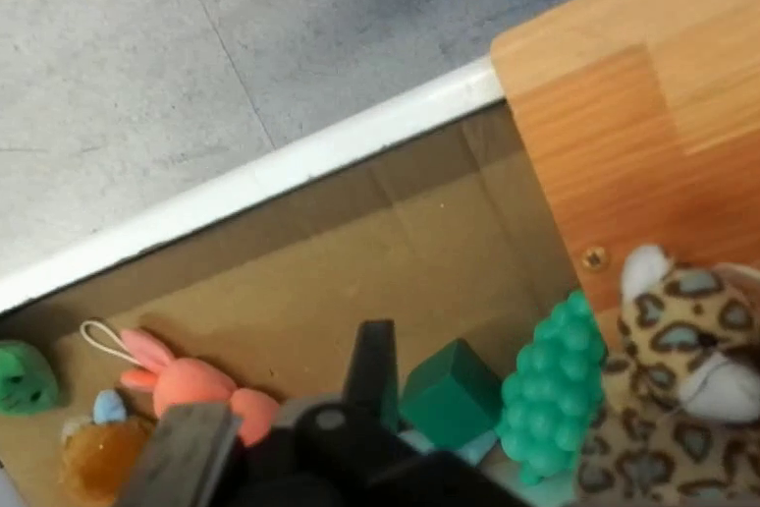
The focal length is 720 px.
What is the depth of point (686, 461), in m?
0.159
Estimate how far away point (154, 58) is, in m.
0.827
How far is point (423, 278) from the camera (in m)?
0.297
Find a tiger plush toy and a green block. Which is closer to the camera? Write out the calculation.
Tiger plush toy: at (674, 450), depth ≈ 16.1 cm
Green block: at (451, 399), depth ≈ 28.6 cm
Compare the depths: 16.1 < 28.6
Closer: tiger plush toy
